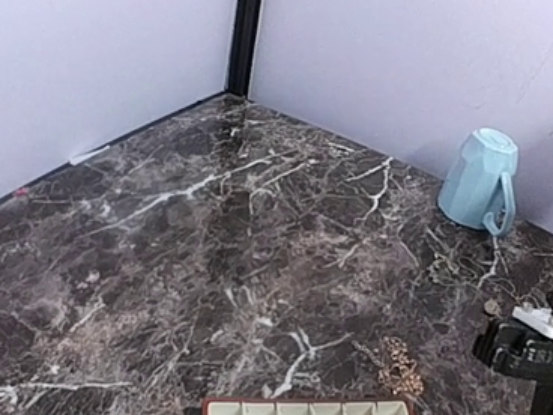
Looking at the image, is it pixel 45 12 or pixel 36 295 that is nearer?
pixel 36 295

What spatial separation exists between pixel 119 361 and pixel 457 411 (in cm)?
28.0

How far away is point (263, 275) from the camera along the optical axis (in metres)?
0.489

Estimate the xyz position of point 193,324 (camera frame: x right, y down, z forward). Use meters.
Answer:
(-0.071, 0.098, 0.426)

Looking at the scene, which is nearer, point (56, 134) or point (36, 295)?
point (36, 295)

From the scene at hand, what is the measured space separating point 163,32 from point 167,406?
0.536 m

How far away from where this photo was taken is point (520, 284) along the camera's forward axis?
54.0 cm

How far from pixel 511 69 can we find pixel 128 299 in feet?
1.918

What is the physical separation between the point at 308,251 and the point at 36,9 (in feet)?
1.319

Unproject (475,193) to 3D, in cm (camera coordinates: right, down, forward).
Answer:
(24.3, -2.1, 59.9)

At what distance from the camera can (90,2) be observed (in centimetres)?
56.6

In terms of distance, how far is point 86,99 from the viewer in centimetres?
62.9

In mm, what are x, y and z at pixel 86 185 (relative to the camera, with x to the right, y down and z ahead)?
(-220, -28, 572)

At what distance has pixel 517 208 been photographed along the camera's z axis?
738 millimetres

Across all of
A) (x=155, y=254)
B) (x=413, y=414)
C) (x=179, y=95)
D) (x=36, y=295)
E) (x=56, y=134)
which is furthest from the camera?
(x=179, y=95)

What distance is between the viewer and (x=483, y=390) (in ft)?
1.337

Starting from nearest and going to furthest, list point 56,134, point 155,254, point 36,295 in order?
point 36,295, point 155,254, point 56,134

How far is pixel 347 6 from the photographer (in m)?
0.761

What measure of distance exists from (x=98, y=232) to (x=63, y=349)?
15.6 cm

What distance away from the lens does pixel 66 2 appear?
21.09 inches

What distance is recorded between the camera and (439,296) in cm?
50.3

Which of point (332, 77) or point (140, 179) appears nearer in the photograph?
point (140, 179)

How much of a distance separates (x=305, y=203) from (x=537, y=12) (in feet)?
1.360
